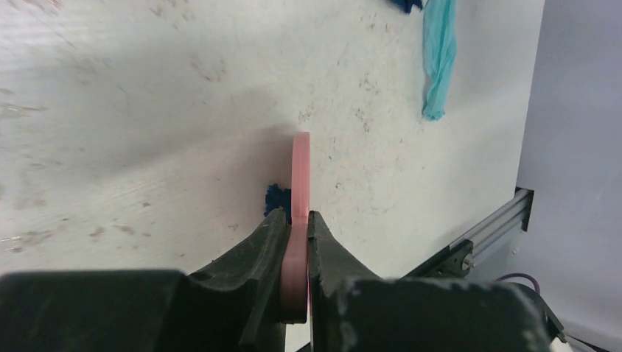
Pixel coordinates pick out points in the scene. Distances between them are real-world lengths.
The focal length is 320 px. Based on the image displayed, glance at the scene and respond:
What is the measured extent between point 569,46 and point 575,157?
0.586ft

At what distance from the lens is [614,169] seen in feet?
1.619

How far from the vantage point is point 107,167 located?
7.78 inches

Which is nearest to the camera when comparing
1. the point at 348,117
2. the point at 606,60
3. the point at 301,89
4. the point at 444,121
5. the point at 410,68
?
the point at 301,89

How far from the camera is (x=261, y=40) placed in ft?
0.766

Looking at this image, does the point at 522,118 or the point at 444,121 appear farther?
the point at 522,118

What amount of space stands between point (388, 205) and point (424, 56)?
0.169 metres

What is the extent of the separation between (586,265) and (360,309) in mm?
745

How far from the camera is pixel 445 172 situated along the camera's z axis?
0.426 metres

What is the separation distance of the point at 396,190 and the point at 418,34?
6.66 inches

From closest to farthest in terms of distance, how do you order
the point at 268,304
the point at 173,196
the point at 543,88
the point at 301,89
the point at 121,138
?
the point at 268,304 → the point at 121,138 → the point at 173,196 → the point at 301,89 → the point at 543,88

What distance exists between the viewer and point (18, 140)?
170mm

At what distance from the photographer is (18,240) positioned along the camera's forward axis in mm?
181

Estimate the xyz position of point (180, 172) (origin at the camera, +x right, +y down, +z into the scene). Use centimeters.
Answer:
(-9.3, -0.2, 22.5)

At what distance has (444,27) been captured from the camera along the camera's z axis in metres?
0.331

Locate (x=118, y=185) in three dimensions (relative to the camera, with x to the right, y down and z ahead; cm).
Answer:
(-12.5, 0.6, 20.4)

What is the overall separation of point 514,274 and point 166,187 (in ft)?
2.352

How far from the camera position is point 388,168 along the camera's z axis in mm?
355

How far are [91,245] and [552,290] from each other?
78.4 cm

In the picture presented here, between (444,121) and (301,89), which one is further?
(444,121)

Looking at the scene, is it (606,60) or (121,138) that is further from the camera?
(606,60)

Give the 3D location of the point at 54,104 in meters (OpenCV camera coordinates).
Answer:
(-0.143, -0.040, 0.174)

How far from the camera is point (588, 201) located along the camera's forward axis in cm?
53.7
